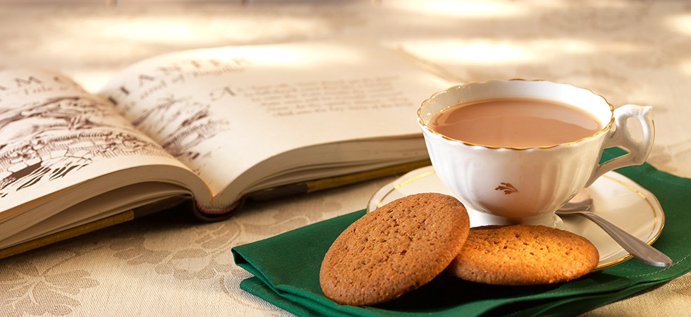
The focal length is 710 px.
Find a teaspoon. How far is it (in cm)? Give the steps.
Pixel: (614, 232)
Opposite edges: (569, 201), (669, 265)
Apparent size = sqrt((669 - 569)**2 + (265 - 201)**2) = 119 px
True size ~ 5.4 cm
Distance from the camera = focal length * true size / apparent size = 710 * 5.4 / 119 = 32.2 cm
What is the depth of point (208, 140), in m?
0.444
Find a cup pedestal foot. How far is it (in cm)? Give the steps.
Pixel: (503, 220)
Opposite edges: (470, 218), (563, 222)
Apparent size = sqrt((563 - 470)**2 + (222 - 218)**2) = 93 px
True size ~ 4.6 cm
Distance from the camera = focal length * true size / apparent size = 710 * 4.6 / 93 = 35.1 cm
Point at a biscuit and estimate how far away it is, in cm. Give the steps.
Pixel: (394, 249)
Opposite edges: (322, 290), (465, 210)
Apparent size = sqrt((465 - 322)**2 + (290 - 210)**2) = 164 px
True size ~ 7.0 cm
Distance from the camera = focal length * true size / apparent size = 710 * 7.0 / 164 = 30.3 cm
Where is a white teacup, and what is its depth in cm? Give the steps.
Pixel: (529, 166)
Opposite edges: (432, 164), (652, 141)
Apparent size = sqrt((652 - 432)**2 + (164 - 141)**2) = 221 px
True size ~ 10.2 cm
Distance from the camera = focal length * true size / apparent size = 710 * 10.2 / 221 = 32.8 cm
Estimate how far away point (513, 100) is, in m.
0.373
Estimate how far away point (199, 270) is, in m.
0.359
